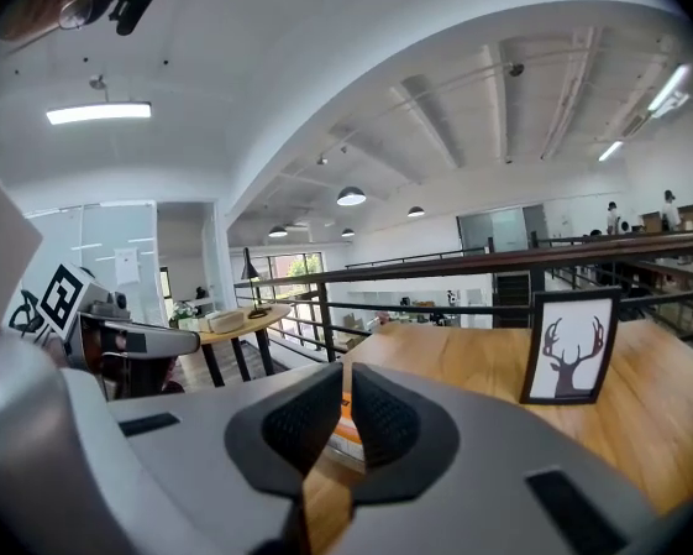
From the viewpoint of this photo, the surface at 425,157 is 4.38 m away.
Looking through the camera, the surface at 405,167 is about 4.89 m away.
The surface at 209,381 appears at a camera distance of 1.99 m.
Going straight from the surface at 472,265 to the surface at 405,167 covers 5.43 m.
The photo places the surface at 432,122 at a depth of 3.01 m.
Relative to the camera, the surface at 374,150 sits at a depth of 3.96 m.
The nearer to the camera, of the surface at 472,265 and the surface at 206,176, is the surface at 472,265.
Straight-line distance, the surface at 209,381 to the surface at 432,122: 5.96 m.
